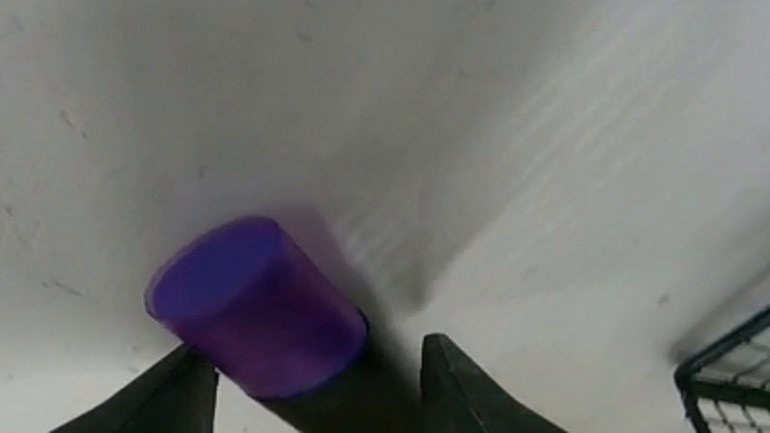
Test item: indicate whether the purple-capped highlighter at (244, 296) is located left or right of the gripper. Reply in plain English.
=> The purple-capped highlighter lies to the gripper's left.
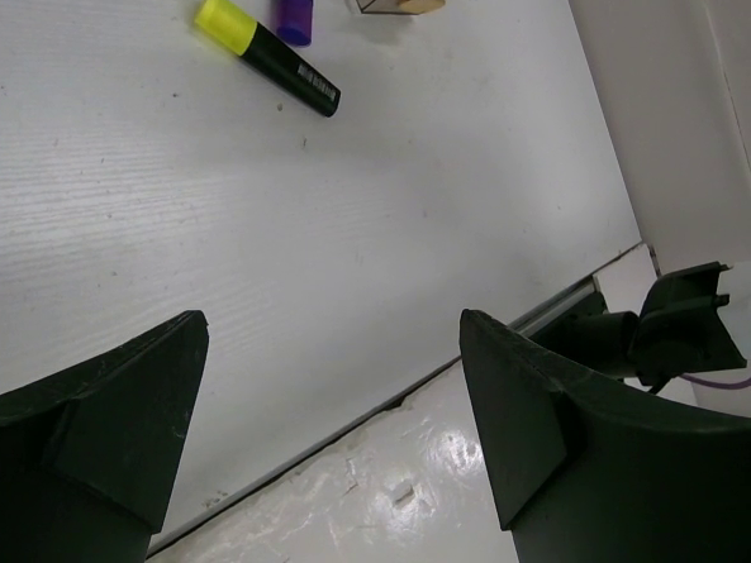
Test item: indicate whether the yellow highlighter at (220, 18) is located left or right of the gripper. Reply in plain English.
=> The yellow highlighter lies to the gripper's left.
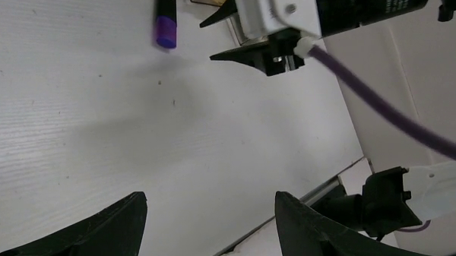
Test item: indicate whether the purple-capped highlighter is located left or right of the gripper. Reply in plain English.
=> The purple-capped highlighter lies to the gripper's left.
